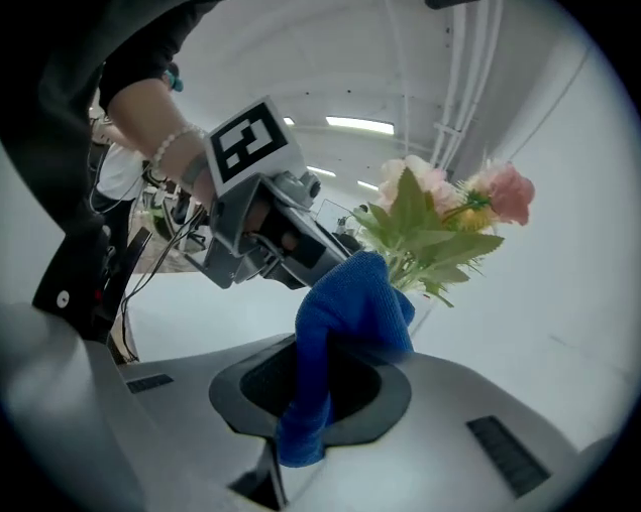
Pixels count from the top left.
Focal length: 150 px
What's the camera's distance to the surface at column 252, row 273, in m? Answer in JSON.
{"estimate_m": 0.138}
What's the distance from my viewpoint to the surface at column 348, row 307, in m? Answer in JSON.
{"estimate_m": 0.086}
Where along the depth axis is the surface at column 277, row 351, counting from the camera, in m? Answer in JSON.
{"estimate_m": 0.071}
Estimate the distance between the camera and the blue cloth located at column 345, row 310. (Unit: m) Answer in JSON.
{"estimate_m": 0.086}
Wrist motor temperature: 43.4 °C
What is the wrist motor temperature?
The wrist motor temperature is 43.4 °C.
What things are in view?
Cloth, flowers, a hand-held device with a square marker, a person's arm, cables, ceiling lights.
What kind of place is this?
It is an indoor room with white walls and ceiling lights.
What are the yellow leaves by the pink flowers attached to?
The leaves are green, on the bouquet.
